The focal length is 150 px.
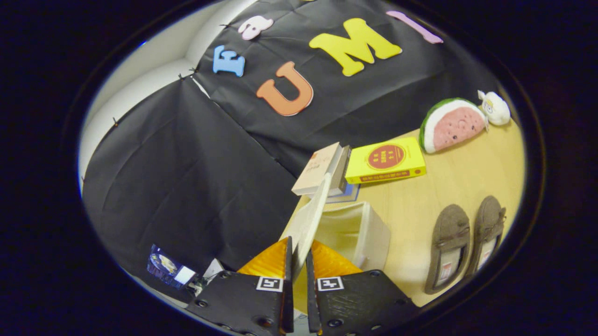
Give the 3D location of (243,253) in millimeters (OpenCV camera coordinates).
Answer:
(-417, 665, 834)

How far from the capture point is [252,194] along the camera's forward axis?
960 millimetres

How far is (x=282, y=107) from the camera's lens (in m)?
0.816

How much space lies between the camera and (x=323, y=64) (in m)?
0.546

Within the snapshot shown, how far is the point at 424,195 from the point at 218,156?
107.3 cm

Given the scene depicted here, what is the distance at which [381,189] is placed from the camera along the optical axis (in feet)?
1.472

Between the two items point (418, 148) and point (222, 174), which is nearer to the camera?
point (418, 148)

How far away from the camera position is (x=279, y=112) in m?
0.849

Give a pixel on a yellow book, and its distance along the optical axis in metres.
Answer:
[385, 161], 0.448 metres

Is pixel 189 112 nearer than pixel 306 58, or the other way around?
pixel 306 58

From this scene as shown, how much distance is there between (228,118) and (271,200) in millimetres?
756

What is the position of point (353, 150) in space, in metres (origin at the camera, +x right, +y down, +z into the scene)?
(0.212, -0.100, 0.605)

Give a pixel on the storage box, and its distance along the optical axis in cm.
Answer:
[369, 233], 21.0 cm

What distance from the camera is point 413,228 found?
0.857 ft

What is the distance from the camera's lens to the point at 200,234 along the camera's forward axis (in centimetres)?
70.9

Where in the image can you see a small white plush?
(495,108)

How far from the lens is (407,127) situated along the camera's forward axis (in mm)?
600

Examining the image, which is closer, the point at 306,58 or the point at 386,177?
the point at 386,177

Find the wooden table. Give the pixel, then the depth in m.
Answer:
(420, 205), 0.293 m

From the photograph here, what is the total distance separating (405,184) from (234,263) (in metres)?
1.138

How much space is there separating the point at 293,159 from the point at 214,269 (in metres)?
1.081

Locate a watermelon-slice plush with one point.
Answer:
(451, 123)
